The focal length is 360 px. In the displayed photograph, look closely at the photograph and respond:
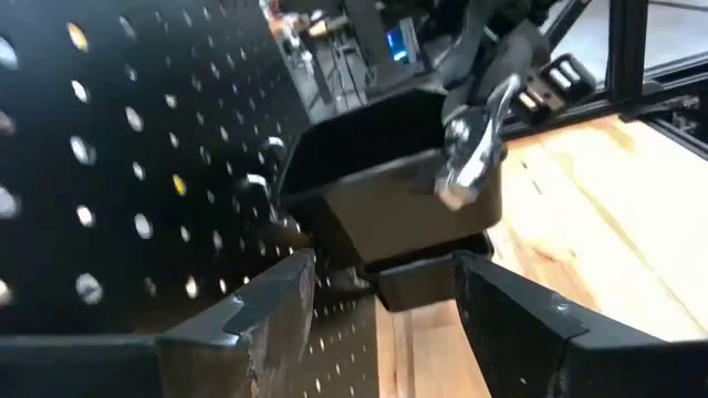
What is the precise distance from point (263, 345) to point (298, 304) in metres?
0.022

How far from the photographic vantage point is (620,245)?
356 mm

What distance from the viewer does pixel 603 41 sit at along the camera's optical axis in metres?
0.551

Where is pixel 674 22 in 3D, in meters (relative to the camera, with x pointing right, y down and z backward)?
(2.362, -1.345, -2.650)

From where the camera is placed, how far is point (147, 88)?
0.441 feet

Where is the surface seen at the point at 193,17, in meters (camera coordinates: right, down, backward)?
(-0.085, -0.096, -0.184)

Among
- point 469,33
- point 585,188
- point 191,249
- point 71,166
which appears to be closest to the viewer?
point 71,166

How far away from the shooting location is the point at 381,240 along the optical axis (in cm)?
18.1

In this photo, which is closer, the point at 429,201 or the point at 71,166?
the point at 71,166

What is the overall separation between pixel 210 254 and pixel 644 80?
67.3 cm

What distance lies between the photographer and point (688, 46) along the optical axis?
7.348 ft

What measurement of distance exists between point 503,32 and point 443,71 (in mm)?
74

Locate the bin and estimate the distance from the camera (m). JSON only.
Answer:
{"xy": [386, 176], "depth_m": 0.159}

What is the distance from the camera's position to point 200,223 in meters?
0.141

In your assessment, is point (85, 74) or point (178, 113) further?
point (178, 113)

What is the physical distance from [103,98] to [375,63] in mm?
498

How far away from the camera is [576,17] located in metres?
0.510

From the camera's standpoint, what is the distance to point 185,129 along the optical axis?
149 millimetres
